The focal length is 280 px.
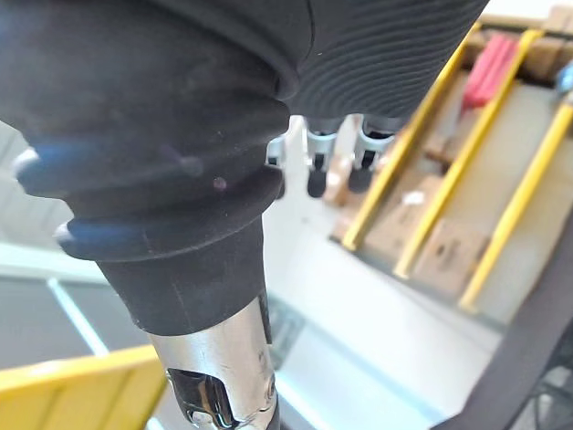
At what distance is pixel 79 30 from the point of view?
38 mm

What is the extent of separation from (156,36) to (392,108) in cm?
7.2

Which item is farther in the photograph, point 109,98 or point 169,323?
point 169,323

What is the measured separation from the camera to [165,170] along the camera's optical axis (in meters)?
0.05

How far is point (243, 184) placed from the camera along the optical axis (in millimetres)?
64

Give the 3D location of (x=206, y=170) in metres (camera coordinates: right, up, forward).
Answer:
(-0.016, 0.009, 0.057)

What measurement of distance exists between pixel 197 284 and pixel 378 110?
0.08 m

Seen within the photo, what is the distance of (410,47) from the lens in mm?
66

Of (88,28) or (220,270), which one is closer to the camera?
(88,28)

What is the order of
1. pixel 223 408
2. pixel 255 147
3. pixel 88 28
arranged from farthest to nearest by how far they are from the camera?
pixel 223 408
pixel 255 147
pixel 88 28

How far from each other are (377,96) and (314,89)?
19mm

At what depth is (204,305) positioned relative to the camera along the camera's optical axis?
7.5 cm

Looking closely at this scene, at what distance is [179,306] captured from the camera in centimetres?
7.3

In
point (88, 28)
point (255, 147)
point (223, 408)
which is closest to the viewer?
point (88, 28)

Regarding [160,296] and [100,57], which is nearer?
[100,57]

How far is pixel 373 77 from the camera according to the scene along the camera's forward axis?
0.07 metres

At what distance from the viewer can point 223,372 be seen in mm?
86

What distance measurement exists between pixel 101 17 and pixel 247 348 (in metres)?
0.09

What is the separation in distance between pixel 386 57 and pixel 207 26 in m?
0.04

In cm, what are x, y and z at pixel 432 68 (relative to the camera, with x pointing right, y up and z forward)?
(3.8, 3.8, 7.6)

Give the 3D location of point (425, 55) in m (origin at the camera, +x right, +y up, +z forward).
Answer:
(0.033, 0.038, 0.069)

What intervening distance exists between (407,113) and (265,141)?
61 mm

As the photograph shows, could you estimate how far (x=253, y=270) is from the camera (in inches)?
3.13
